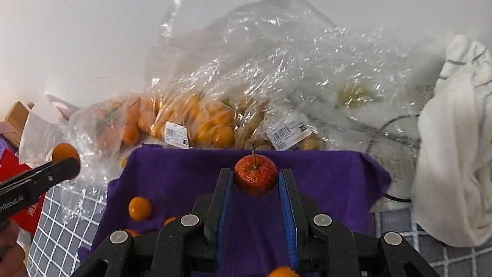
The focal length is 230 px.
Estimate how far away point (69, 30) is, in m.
0.344
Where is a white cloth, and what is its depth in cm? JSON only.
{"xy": [450, 153], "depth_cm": 16.7}
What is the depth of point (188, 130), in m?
0.344
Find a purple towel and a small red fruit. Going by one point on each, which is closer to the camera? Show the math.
Purple towel: pixel (345, 182), depth ≈ 23.8 cm
Small red fruit: pixel (256, 173), depth ≈ 11.8 cm
Comparison: 11.8 < 23.8
Closer to the camera: small red fruit
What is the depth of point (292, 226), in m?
0.078
